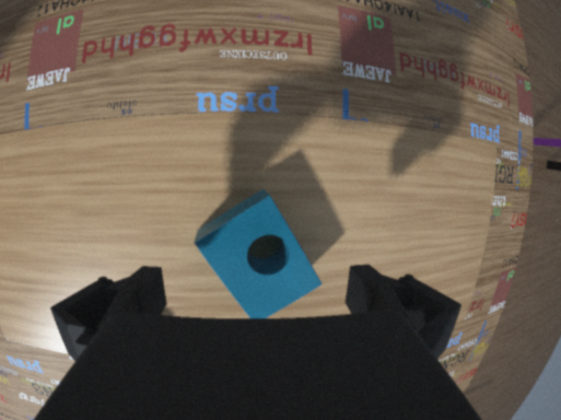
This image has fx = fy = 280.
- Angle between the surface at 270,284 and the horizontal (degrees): 0°
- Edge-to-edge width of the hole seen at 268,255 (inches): 1.0 in
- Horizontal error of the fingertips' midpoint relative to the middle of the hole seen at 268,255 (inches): 0.5 in
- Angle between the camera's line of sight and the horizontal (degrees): 73°
